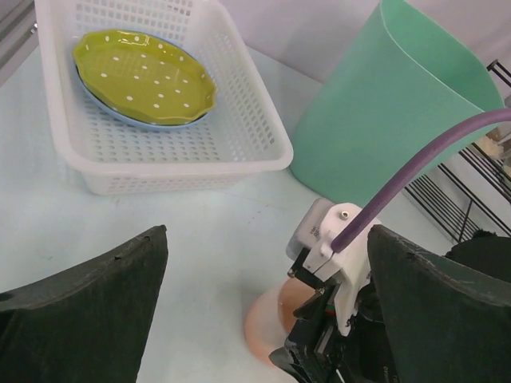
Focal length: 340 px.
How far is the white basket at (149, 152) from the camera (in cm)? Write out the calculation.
Actual span ≈ 26.6 cm
Edges: (47, 98), (263, 85)
Span in the image = √((263 − 47)² + (98 − 85)²) = 216 px
Distance from the camera = focal length × actual span ÷ span in the image = 340 × 26.6 ÷ 216 = 41.9 cm
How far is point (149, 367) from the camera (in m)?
0.325
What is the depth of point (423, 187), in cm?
74.4
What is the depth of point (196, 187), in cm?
45.2
